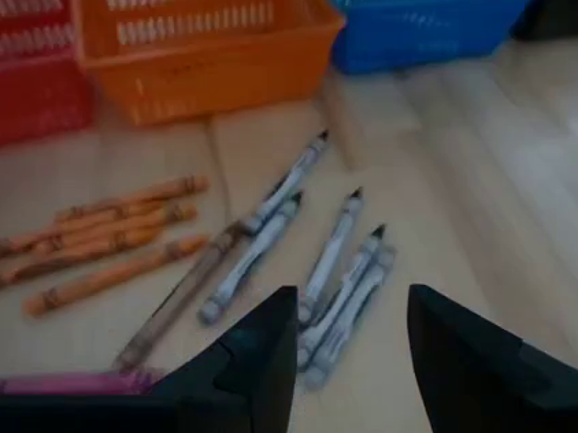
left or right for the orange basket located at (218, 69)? left
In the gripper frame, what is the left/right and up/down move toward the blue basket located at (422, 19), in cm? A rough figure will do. 6 right, then 8 up
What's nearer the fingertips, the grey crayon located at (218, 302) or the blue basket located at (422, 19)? grey crayon
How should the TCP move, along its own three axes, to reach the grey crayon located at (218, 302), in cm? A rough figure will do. 5 left, then 5 down, then 9 forward
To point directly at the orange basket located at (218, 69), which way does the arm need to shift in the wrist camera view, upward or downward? up
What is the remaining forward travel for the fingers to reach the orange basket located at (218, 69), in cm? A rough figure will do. 18
